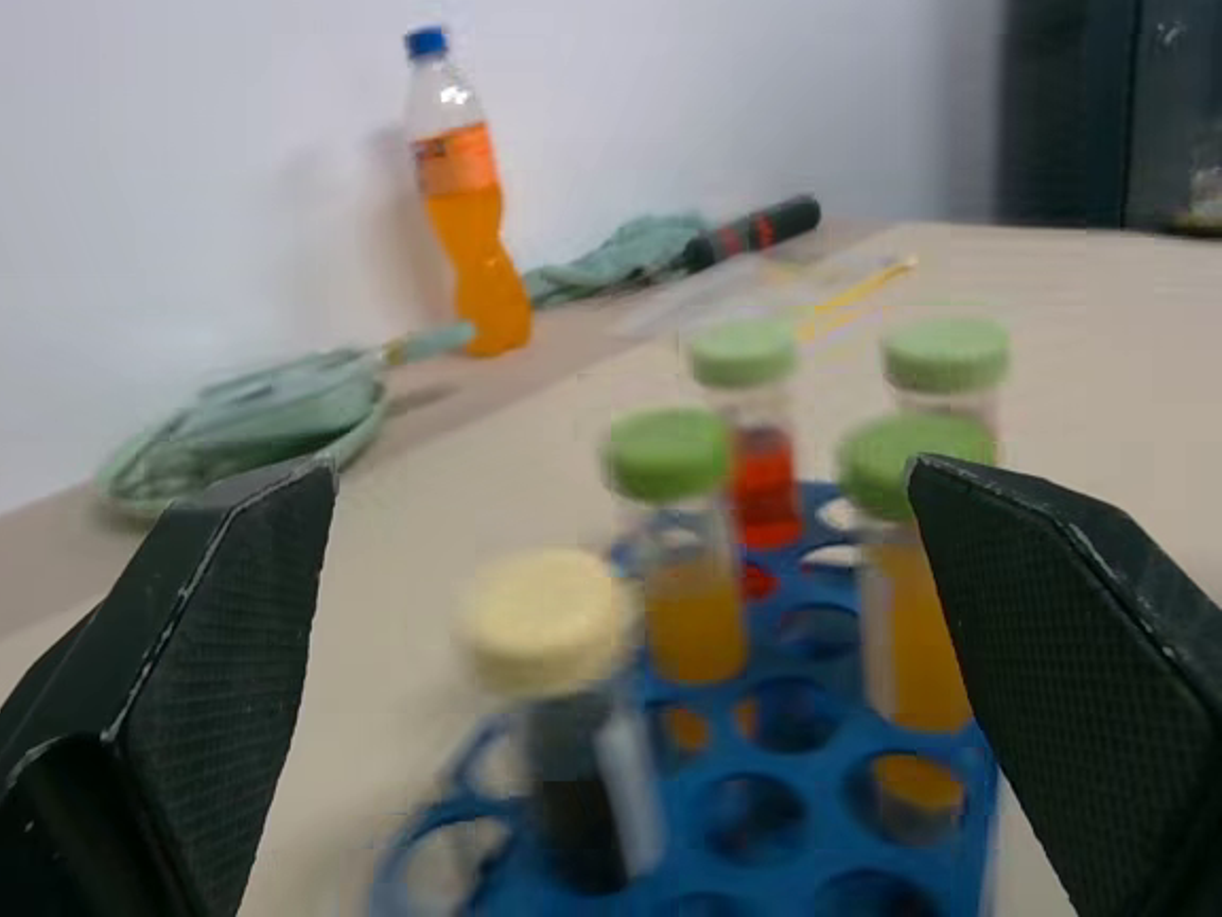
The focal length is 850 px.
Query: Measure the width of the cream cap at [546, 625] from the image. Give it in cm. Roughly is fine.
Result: about 4 cm
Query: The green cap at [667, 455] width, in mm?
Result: about 33 mm
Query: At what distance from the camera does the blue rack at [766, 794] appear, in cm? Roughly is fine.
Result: about 20 cm
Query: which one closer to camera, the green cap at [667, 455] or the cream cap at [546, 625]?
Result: the cream cap
